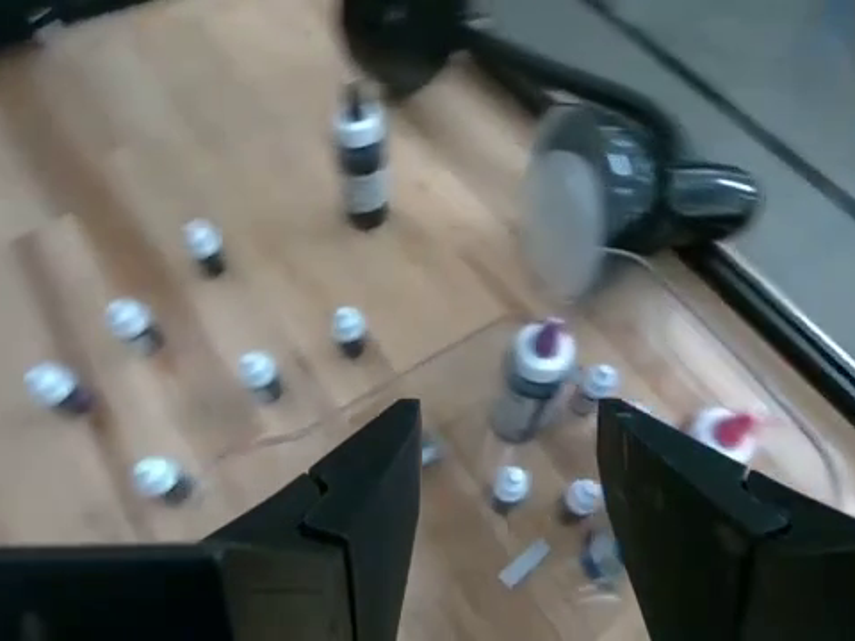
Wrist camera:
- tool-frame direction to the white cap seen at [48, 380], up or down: Down
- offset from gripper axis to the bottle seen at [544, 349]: Right: 28 mm, down: 55 mm
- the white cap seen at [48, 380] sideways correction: Left: 247 mm
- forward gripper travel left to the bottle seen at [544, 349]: 164 mm
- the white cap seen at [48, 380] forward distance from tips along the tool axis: 199 mm
